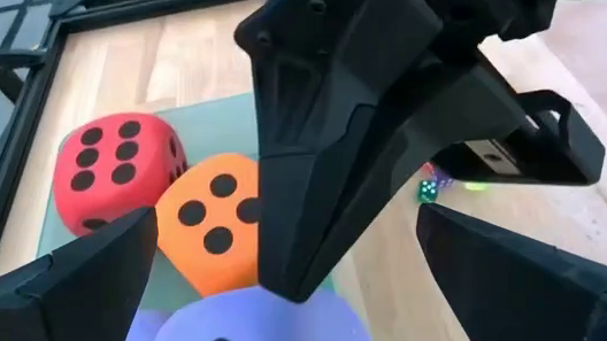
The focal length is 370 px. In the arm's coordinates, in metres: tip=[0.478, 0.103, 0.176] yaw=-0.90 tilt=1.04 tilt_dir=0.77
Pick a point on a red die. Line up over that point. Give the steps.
Red die: pixel (120, 163)
Where the gripper would land: (286, 217)
Gap right in the image ≈ -0.106 m
Gap up in the image ≈ 0.085 m
Image right, in the arm's axes = (cos(yaw), sin(yaw)) = (cos(-0.90), sin(-0.90)) = (0.622, -0.783)
Image up, in the arm's axes = (-sin(yaw), cos(yaw)) = (0.783, 0.622)
Move = gap right × image right + gap up × image up = -0.106 × (0.622, -0.783) + 0.085 × (0.783, 0.622) = (0.001, 0.136) m
New position = tip + move = (0.478, 0.103) + (0.001, 0.136) = (0.479, 0.239) m
Length of the move = √(0.001² + 0.136²) = 0.136 m
Already lined up (within 0.02 m)? 0.136 ≥ 0.02, so no
